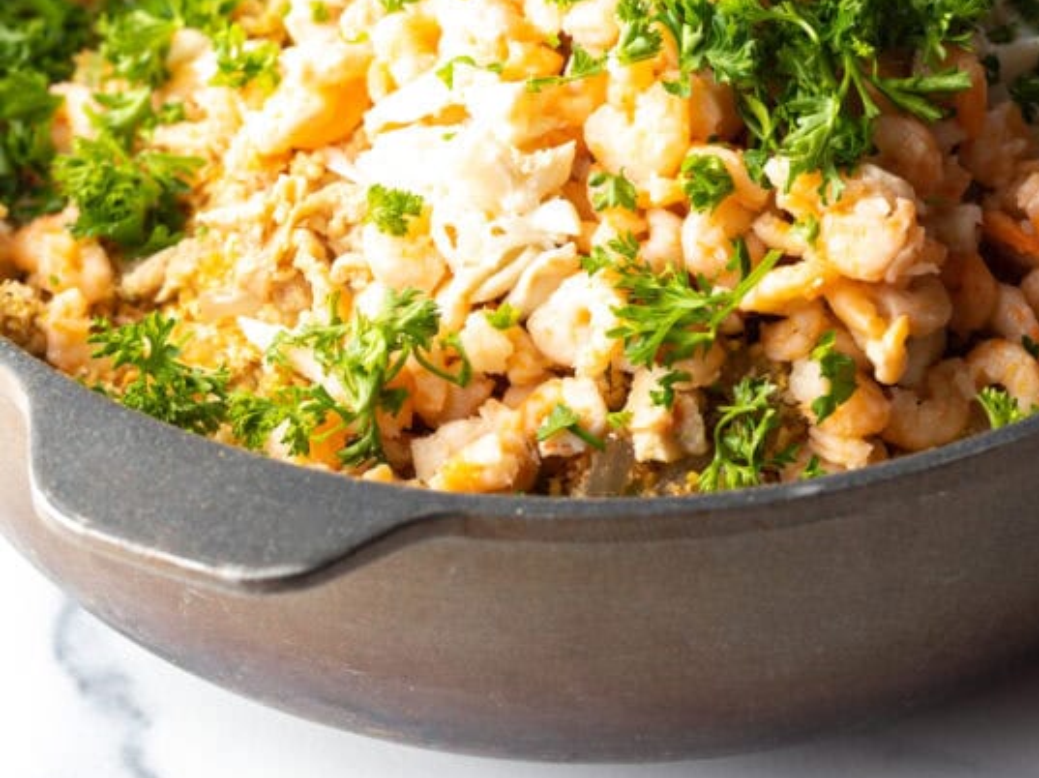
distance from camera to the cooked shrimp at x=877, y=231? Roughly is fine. 76 cm
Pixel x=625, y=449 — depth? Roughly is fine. 77 cm
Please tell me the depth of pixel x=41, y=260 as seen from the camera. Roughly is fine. 85 cm
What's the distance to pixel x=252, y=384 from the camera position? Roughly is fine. 80 cm
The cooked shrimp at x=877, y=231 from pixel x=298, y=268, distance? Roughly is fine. 14 cm
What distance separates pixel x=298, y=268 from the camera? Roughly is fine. 81 cm
